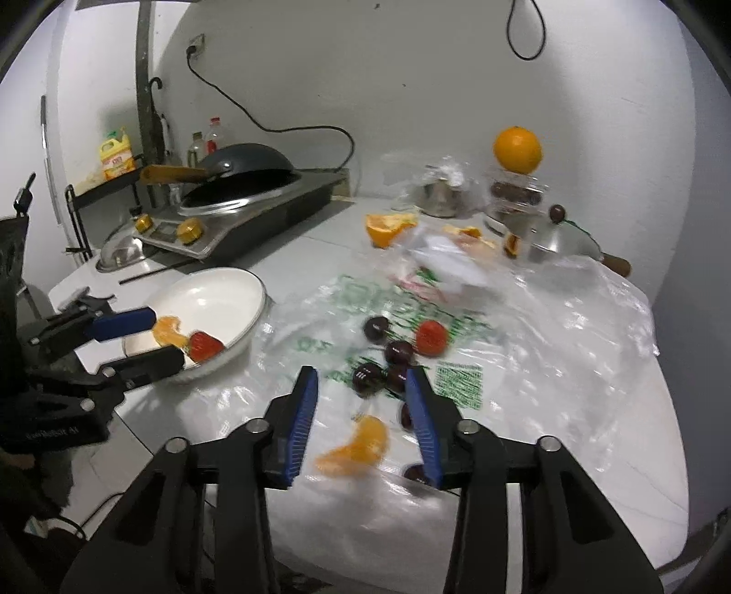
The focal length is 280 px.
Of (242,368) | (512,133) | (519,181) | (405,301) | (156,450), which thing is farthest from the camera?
(519,181)

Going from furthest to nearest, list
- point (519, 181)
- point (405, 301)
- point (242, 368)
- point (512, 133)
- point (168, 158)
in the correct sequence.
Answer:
point (168, 158), point (519, 181), point (512, 133), point (405, 301), point (242, 368)

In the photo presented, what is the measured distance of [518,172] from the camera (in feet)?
1.40

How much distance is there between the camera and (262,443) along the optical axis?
69 millimetres

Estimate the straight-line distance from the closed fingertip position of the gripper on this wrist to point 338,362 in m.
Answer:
0.13

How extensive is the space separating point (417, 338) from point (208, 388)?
20.1 cm

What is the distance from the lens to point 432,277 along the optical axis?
0.850 ft

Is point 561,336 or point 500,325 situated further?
point 500,325

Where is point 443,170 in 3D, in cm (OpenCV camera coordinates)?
(16.1, -25.2, 49.6)

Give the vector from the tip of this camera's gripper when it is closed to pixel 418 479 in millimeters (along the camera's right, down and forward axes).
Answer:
(35, 77, 19)

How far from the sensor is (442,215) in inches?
22.46

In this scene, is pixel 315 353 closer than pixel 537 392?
No

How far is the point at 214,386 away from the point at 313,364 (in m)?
0.10

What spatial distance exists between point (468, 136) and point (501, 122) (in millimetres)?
89

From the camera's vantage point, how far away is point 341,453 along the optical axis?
0.567ft

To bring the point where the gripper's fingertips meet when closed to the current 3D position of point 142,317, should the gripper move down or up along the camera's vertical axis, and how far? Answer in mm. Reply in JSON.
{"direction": "up", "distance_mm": 22}

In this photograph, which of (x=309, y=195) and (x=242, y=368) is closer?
(x=242, y=368)

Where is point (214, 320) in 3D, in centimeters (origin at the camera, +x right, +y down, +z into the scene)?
(-17.4, 2.5, 30.1)

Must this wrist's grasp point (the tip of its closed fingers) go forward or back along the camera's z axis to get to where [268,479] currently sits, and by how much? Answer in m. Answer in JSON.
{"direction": "back", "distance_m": 0.069}

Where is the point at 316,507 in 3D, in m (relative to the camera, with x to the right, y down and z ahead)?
(-0.029, 0.136, 0.145)

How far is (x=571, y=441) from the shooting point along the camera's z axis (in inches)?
5.93

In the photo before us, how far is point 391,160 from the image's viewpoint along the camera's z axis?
2.083 ft

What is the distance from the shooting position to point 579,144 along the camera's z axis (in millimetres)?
420

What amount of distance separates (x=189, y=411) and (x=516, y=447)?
0.25 m

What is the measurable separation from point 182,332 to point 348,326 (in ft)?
0.65

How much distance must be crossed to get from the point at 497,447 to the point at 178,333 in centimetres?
31.2

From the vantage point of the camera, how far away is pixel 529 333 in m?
0.22
